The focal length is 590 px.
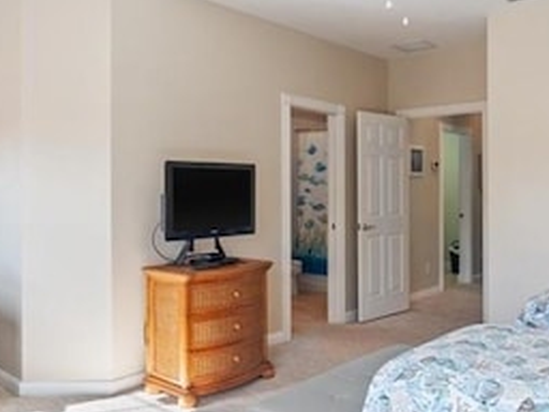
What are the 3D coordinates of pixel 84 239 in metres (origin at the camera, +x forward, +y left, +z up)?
(3.70, 1.21, -0.21)

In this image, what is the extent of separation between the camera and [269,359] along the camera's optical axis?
4.38 m

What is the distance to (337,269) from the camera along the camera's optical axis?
5.64 metres

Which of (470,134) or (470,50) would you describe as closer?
(470,50)

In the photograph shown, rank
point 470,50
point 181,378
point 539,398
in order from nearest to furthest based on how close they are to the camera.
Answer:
point 539,398 → point 181,378 → point 470,50

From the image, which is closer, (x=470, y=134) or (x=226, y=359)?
(x=226, y=359)

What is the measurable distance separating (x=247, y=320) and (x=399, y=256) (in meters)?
2.77

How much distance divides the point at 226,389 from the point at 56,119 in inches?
79.7

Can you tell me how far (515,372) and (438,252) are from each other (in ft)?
17.6

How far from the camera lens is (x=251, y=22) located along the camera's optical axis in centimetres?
465

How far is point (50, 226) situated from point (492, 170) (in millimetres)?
3292

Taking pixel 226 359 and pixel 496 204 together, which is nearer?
pixel 226 359

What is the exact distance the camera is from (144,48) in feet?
12.7

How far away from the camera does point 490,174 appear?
4.65 meters

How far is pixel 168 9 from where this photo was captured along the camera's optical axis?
4007 millimetres

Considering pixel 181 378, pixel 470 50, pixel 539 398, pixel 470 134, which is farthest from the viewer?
pixel 470 134

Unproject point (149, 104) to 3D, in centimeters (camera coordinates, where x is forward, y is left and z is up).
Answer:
(391, 85, 69)

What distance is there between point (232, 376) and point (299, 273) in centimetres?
388

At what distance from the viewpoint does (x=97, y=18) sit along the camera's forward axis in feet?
12.0

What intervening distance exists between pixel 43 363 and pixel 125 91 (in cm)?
180

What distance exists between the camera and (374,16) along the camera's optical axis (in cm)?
468

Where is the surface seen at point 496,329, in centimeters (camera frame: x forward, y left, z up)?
(262, -98, -54)

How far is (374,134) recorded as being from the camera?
579 cm
